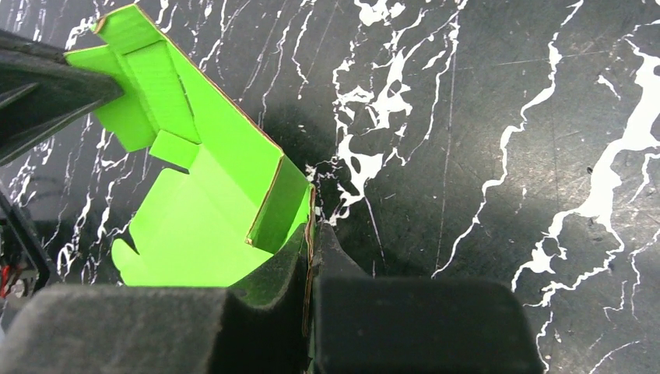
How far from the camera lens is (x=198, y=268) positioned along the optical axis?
22.2 cm

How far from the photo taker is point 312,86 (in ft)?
0.641

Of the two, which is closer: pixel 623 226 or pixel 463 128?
pixel 623 226

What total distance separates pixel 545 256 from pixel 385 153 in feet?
0.270

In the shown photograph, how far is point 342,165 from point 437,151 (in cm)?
5.0

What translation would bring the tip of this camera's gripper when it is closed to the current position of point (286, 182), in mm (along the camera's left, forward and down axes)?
(10, -11, -21)

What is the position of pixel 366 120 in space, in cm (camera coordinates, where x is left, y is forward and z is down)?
(-1.9, 17.7, -3.7)

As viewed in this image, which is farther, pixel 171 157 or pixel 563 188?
pixel 171 157

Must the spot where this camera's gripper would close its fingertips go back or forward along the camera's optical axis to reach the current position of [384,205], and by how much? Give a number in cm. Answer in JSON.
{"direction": "forward", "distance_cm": 2.0}

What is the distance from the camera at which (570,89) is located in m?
0.134

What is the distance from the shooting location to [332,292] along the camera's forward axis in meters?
0.033

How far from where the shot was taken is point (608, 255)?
125mm

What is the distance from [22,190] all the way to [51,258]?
10.8 centimetres

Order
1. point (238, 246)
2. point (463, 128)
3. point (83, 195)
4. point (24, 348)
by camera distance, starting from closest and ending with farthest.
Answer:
point (24, 348)
point (463, 128)
point (238, 246)
point (83, 195)

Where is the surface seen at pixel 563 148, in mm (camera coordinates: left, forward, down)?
(-93, 134, -17)

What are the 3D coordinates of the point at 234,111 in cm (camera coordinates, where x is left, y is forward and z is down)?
(4.3, 15.0, -3.5)

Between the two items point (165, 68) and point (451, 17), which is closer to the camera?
point (451, 17)

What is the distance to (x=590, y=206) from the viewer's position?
0.128 meters

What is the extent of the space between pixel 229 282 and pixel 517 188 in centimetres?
16.8

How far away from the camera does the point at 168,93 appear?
0.638ft

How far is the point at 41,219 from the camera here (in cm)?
35.6

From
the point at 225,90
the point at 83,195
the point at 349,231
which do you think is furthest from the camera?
the point at 83,195

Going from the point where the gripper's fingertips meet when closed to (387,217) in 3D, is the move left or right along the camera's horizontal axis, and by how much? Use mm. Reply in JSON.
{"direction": "right", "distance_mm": 36}

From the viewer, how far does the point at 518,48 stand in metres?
0.144

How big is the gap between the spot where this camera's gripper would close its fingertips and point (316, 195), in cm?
4.2

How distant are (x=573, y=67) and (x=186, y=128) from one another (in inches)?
8.12

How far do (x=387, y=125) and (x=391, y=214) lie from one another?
0.045 m
